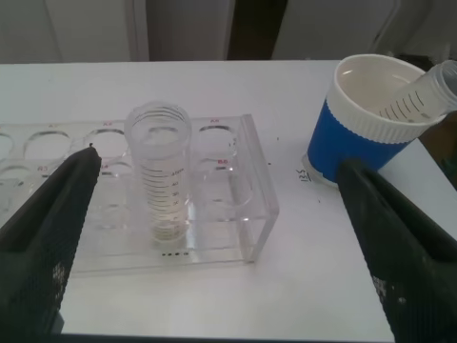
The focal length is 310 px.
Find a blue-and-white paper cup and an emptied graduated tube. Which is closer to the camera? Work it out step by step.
Blue-and-white paper cup: at (355, 133), depth ≈ 21.3 cm
Emptied graduated tube: at (158, 124), depth ≈ 14.2 cm
Compare the depths: 14.2 < 21.3
Closer: emptied graduated tube
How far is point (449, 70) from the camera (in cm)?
18.7
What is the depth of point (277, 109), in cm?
32.3
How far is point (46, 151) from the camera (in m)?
0.205
